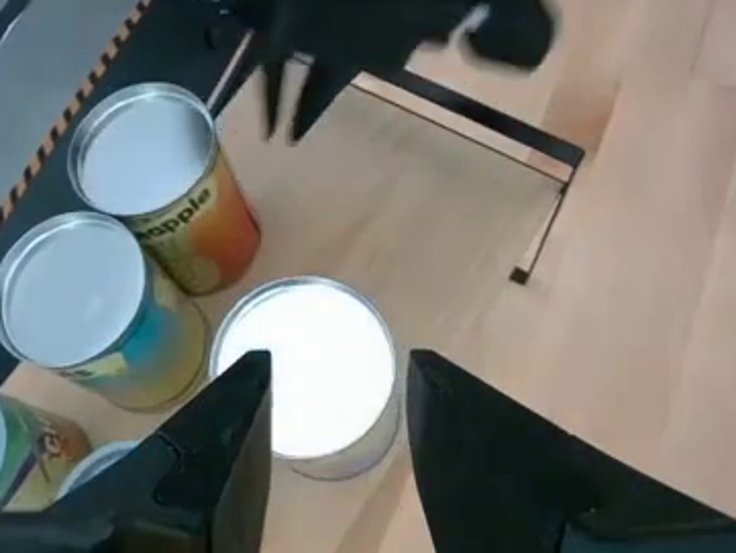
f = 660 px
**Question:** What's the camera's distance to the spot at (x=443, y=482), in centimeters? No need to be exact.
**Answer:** 9

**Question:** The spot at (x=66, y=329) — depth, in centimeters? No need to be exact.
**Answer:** 26

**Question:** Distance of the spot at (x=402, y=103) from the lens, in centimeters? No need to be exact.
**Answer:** 39

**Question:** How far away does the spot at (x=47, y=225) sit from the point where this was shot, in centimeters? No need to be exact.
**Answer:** 27

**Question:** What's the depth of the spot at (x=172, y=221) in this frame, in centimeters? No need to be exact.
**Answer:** 28

